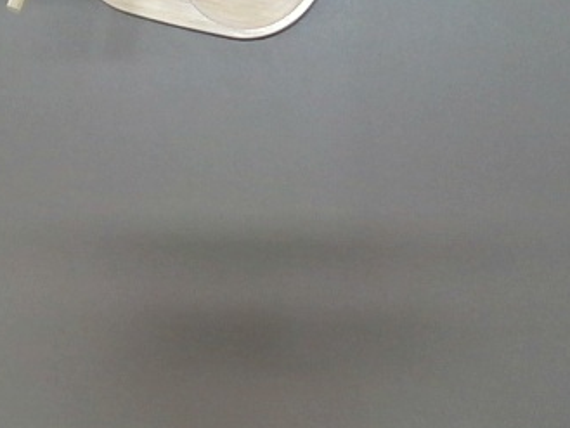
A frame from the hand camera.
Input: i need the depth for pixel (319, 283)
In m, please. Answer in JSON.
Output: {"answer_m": 0.609}
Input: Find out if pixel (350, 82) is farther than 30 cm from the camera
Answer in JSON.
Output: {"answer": true}
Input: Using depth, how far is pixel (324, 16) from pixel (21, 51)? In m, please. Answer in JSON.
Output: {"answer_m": 0.268}
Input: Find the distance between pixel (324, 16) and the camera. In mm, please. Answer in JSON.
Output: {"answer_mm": 565}
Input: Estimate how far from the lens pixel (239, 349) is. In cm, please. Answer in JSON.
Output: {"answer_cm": 62.3}
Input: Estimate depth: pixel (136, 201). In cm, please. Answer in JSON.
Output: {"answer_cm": 59.9}
